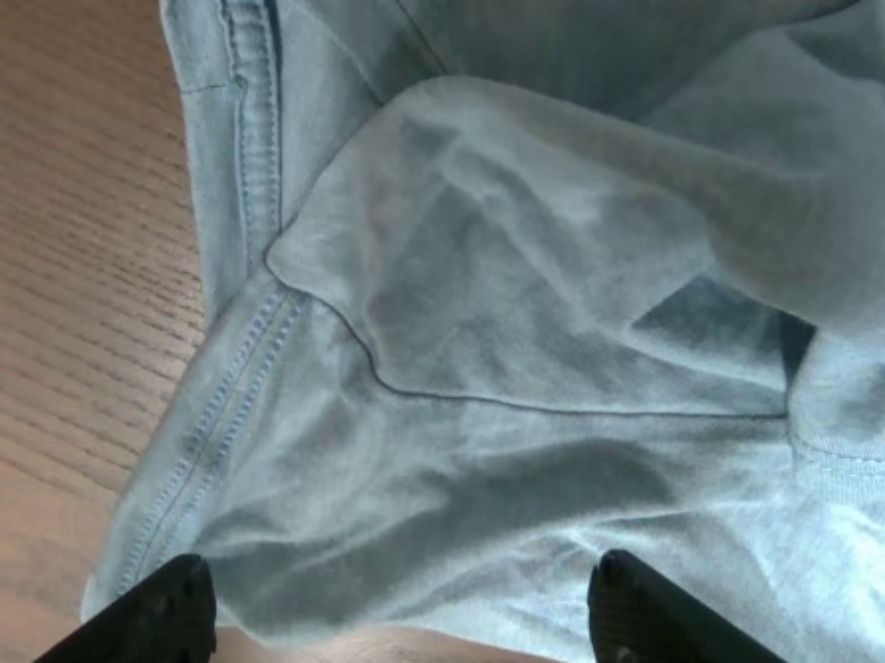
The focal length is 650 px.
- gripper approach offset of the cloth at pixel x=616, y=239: 0.068 metres
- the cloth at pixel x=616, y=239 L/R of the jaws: right
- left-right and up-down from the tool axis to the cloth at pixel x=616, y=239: right by 0.047 metres, then up by 0.034 metres
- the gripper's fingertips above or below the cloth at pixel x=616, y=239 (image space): below
